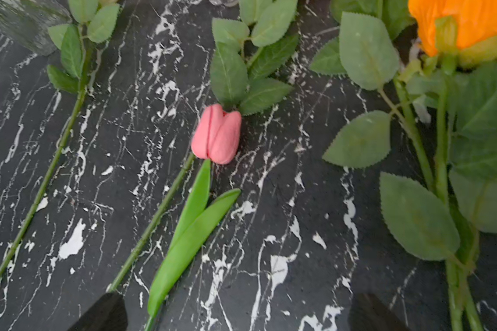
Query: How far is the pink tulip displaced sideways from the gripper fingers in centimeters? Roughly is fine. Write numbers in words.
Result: two centimetres to the left
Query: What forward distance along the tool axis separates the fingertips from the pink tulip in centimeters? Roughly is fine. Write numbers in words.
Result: fifteen centimetres
